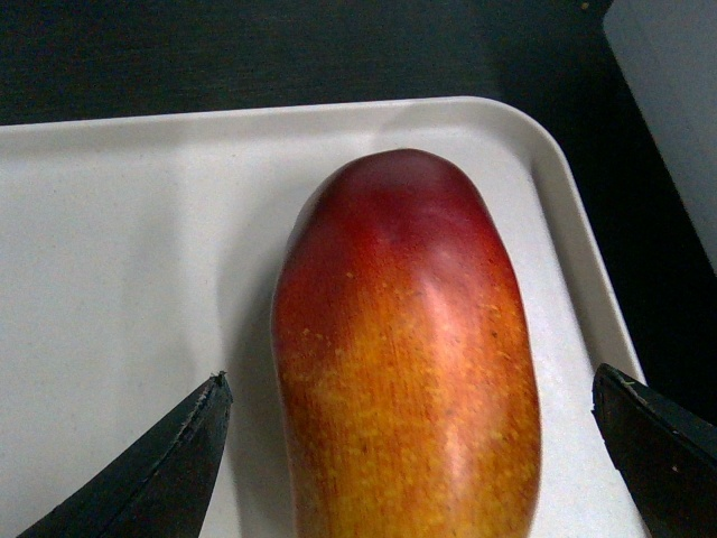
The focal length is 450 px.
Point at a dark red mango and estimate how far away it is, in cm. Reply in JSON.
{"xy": [403, 337], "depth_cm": 8.4}
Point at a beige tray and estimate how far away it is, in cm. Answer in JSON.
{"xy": [113, 224], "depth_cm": 15.1}
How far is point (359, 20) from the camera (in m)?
0.20
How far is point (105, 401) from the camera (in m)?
0.13
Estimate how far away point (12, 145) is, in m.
0.16
